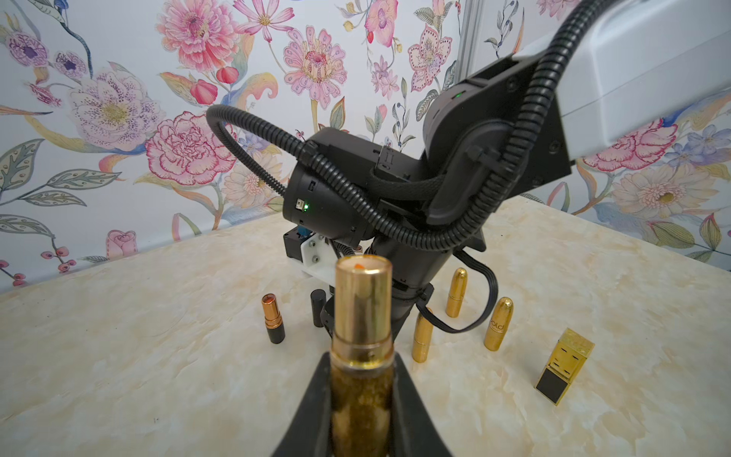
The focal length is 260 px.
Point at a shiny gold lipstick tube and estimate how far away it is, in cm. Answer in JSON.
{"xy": [351, 403], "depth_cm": 7.2}
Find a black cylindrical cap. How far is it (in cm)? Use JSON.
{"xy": [275, 332], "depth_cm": 31.6}
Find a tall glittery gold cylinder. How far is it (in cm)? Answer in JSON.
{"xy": [503, 308], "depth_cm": 28.9}
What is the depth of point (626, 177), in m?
0.568
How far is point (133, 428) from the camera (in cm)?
25.0
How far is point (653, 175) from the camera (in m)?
0.533
